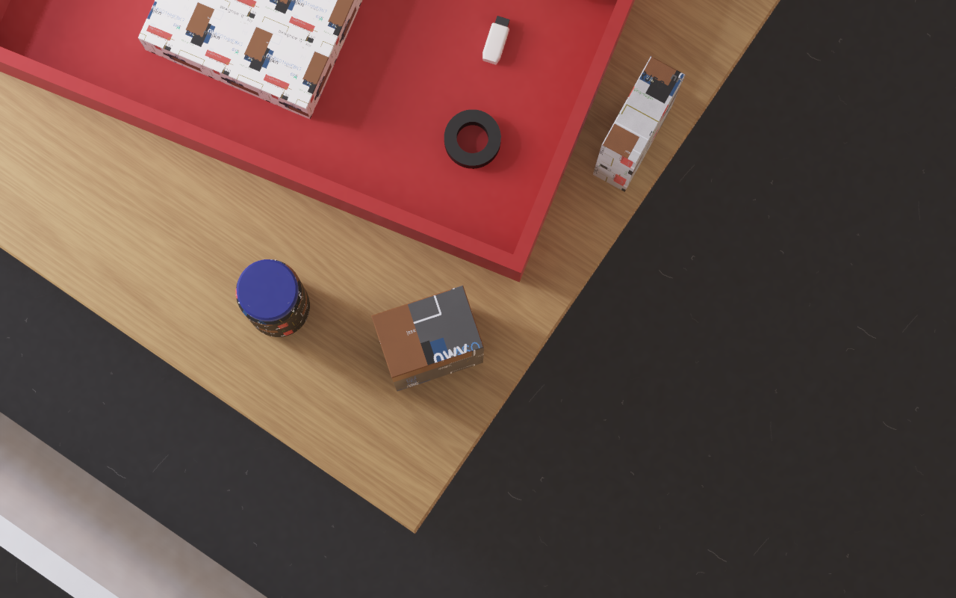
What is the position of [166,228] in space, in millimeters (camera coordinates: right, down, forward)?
(-312, -71, 2447)

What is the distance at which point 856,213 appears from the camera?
327.9 cm

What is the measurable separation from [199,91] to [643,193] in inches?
18.09

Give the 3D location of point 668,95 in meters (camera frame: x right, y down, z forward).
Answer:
(0.179, -0.191, 2.290)

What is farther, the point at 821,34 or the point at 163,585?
the point at 821,34

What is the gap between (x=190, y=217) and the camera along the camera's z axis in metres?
2.448

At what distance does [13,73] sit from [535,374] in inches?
40.61

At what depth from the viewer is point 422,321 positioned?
2274 mm

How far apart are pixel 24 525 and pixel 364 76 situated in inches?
26.06

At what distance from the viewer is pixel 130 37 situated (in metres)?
2.466

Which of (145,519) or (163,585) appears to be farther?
(145,519)

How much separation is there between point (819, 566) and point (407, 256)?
3.346 feet

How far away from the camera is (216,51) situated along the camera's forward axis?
2.406m

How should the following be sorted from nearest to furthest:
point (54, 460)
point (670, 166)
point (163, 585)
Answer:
point (163, 585) → point (54, 460) → point (670, 166)

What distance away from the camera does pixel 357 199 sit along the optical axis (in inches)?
93.50

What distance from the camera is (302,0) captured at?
2.412 metres

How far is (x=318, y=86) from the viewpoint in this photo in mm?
2418
